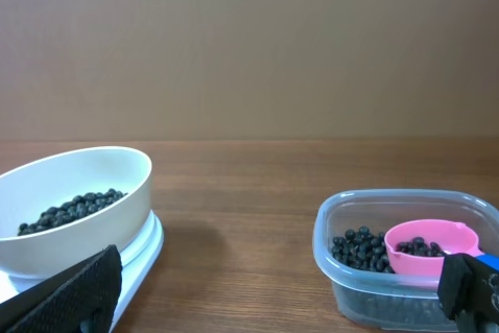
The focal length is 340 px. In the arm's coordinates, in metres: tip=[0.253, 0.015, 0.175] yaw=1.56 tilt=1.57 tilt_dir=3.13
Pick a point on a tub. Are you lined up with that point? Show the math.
Tub: at (413, 296)
Spot straight below the gripper: below the picture
Error right in the picture ≈ 0.079 m
Error up in the picture ≈ 0.094 m
Picture right, in the arm's axes = (cos(yaw), sin(yaw)) = (cos(1.56), sin(1.56)) = (0.011, 1.000)
Picture up, in the arm's axes = (-sin(yaw), cos(yaw)) = (-1.000, 0.011)
Move = error right × picture right + error up × picture up = 0.079 × (0.011, 1.000) + 0.094 × (-1.000, 0.011) = (-0.093, 0.080) m
Goal = tip + move = (0.253, 0.015) + (-0.093, 0.080) = (0.160, 0.095) m
Distance to move = √((-0.093)² + 0.080²) = 0.123 m
Lined up (within 0.02 m)? 0.123 ≥ 0.02, so no
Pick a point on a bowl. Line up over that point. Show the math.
Bowl: at (70, 244)
Spot straight below the gripper: below the picture
Error right in the picture ≈ -0.182 m
Error up in the picture ≈ 0.140 m
Picture right, in the arm's axes = (cos(yaw), sin(yaw)) = (cos(1.56), sin(1.56)) = (0.011, 1.000)
Picture up, in the arm's axes = (-sin(yaw), cos(yaw)) = (-1.000, 0.011)
Move = error right × picture right + error up × picture up = -0.182 × (0.011, 1.000) + 0.140 × (-1.000, 0.011) = (-0.142, -0.180) m
Goal = tip + move = (0.253, 0.015) + (-0.142, -0.180) = (0.111, -0.165) m
Distance to move = √((-0.142)² + (-0.180)²) = 0.229 m
Already lined up (within 0.02 m)? 0.229 ≥ 0.02, so no
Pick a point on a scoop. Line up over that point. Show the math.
Scoop: at (430, 247)
Spot straight below the gripper: below the picture
Error right in the picture ≈ 0.122 m
Error up in the picture ≈ 0.168 m
Picture right, in the arm's axes = (cos(yaw), sin(yaw)) = (cos(1.56), sin(1.56)) = (0.011, 1.000)
Picture up, in the arm's axes = (-sin(yaw), cos(yaw)) = (-1.000, 0.011)
Move = error right × picture right + error up × picture up = 0.122 × (0.011, 1.000) + 0.168 × (-1.000, 0.011) = (-0.167, 0.124) m
Goal = tip + move = (0.253, 0.015) + (-0.167, 0.124) = (0.086, 0.139) m
Distance to move = √((-0.167)² + 0.124²) = 0.208 m
Already lined up (within 0.02 m)? 0.208 ≥ 0.02, so no
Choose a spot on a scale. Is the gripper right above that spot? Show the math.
Scale: at (139, 255)
Spot straight below the gripper: below the picture
Error right in the picture ≈ -0.159 m
Error up in the picture ≈ 0.189 m
Picture right, in the arm's axes = (cos(yaw), sin(yaw)) = (cos(1.56), sin(1.56)) = (0.011, 1.000)
Picture up, in the arm's axes = (-sin(yaw), cos(yaw)) = (-1.000, 0.011)
Move = error right × picture right + error up × picture up = -0.159 × (0.011, 1.000) + 0.189 × (-1.000, 0.011) = (-0.191, -0.157) m
Goal = tip + move = (0.253, 0.015) + (-0.191, -0.157) = (0.062, -0.142) m
Distance to move = √((-0.191)² + (-0.157)²) = 0.247 m
Lined up (within 0.02 m)? 0.247 ≥ 0.02, so no
